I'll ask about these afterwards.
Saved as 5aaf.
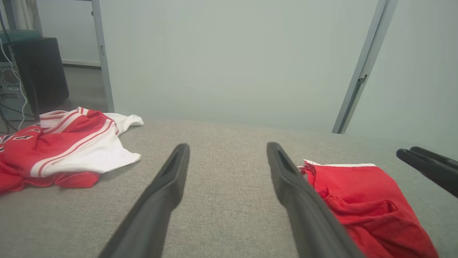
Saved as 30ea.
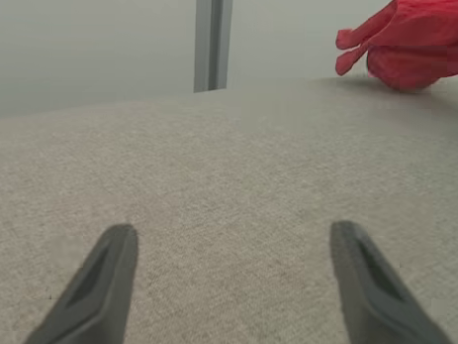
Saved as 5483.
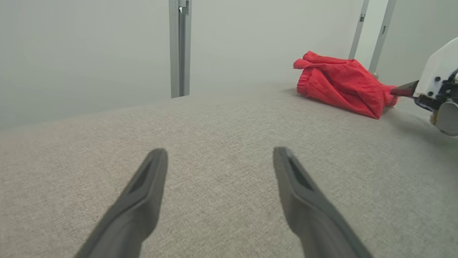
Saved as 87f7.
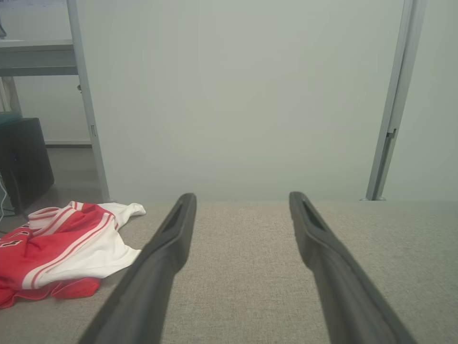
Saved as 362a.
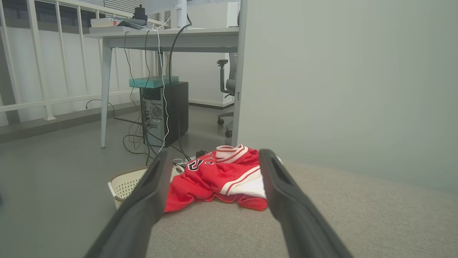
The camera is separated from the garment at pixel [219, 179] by 15.8 inches.
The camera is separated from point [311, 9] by 29.9 inches.
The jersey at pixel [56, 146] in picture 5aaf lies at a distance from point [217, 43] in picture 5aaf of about 22.5 inches.
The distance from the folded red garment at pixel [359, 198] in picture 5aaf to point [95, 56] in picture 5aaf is 122.8 inches.
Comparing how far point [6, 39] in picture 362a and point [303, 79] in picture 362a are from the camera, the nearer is point [303, 79] in picture 362a.
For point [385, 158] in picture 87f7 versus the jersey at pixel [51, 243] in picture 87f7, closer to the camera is the jersey at pixel [51, 243] in picture 87f7.
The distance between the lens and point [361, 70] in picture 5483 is 15.3 inches.
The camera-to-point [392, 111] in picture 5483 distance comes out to 16.8 inches.
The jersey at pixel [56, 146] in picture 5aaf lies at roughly 11.9 inches from the camera.
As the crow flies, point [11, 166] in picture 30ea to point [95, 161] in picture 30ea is 1.6 inches.
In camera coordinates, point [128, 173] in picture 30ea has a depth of 9.7 inches.
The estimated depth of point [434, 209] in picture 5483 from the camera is 8.3 inches.
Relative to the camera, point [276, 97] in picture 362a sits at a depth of 34.5 inches.
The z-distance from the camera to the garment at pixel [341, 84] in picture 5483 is 15.8 inches.
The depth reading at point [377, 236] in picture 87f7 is 14.9 inches.
